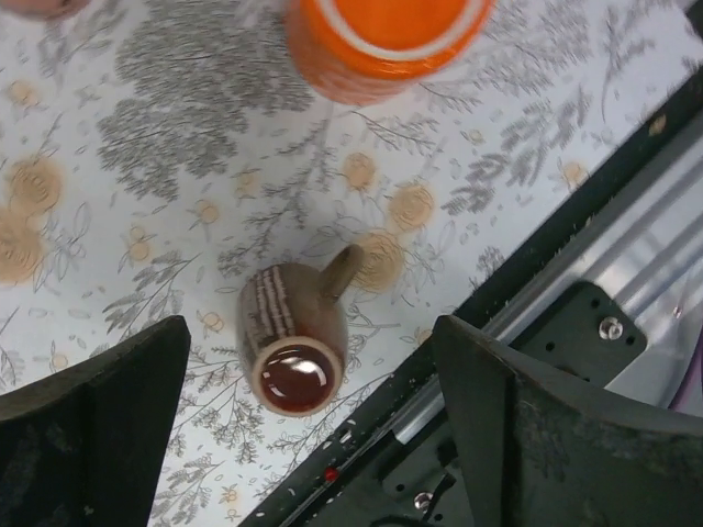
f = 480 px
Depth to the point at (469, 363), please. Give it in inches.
4.6
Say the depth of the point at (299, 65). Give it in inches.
10.2
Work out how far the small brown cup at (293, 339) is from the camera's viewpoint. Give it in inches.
8.3
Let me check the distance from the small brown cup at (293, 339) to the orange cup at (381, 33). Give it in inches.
5.2
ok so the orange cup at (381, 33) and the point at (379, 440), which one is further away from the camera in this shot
point at (379, 440)
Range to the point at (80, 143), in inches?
10.1
